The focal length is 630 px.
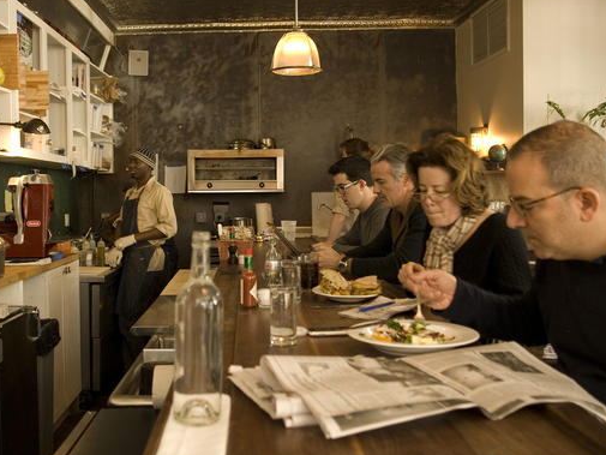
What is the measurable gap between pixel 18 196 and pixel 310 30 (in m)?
4.76

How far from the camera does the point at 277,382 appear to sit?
4.00ft

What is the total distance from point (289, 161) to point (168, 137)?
1.48 metres

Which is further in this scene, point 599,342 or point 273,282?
point 273,282

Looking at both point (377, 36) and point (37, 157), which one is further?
point (377, 36)

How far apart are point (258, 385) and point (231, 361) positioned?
0.25m

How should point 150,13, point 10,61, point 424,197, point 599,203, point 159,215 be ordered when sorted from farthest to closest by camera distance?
point 150,13 → point 159,215 → point 10,61 → point 424,197 → point 599,203

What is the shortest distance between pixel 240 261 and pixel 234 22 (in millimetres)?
4400

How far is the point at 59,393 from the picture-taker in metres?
3.98

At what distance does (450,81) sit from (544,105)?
1.93 metres

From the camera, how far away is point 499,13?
632 cm

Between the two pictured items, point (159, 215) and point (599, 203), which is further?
point (159, 215)

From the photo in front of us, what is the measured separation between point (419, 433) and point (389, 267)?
2.02 m

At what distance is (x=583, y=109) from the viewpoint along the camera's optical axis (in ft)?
19.4

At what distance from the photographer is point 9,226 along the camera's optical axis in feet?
12.5

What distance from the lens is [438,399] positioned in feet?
3.68

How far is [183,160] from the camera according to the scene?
7.42 m

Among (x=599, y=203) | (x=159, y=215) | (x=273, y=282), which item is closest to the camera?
(x=599, y=203)

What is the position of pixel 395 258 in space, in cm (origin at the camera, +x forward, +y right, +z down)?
(303, 44, 15)

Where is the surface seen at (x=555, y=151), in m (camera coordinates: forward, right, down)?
(1.45, 0.56, -0.17)

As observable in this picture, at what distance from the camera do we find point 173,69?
739 cm

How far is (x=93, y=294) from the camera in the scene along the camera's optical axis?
15.6 ft

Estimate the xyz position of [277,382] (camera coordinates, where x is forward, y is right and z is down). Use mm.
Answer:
(1219, -50, 301)
